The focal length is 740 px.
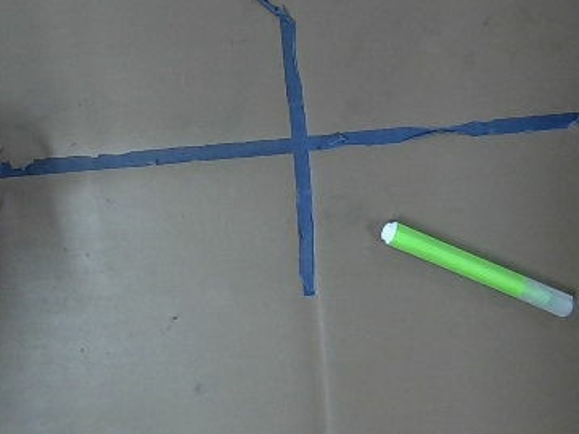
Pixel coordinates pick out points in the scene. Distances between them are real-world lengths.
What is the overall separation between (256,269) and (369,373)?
105 mm

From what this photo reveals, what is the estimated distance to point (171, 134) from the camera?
1.583ft

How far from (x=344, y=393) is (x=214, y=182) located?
169 mm

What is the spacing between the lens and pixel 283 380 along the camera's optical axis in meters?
0.510

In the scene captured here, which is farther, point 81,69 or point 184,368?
point 184,368

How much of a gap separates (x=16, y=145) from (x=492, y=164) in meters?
0.310

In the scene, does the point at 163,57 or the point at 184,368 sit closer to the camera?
the point at 163,57

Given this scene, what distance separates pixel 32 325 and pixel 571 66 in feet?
1.291

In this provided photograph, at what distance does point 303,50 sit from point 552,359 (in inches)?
10.48

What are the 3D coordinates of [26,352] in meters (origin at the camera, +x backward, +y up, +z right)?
(-0.509, -0.092, -0.179)

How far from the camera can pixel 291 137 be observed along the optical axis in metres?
0.482

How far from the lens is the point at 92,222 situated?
49.3cm

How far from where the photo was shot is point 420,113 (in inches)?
18.82

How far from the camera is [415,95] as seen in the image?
476 mm

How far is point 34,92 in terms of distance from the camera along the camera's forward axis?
0.479m

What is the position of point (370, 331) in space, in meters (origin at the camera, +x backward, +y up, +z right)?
(-0.503, -0.078, 0.055)

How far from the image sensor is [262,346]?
506mm

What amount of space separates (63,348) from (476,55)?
1.101ft

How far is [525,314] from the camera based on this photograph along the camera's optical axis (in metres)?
0.500

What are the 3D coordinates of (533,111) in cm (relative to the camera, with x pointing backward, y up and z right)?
(-47.7, 6.8, 15.7)

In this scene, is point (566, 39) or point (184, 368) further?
point (184, 368)
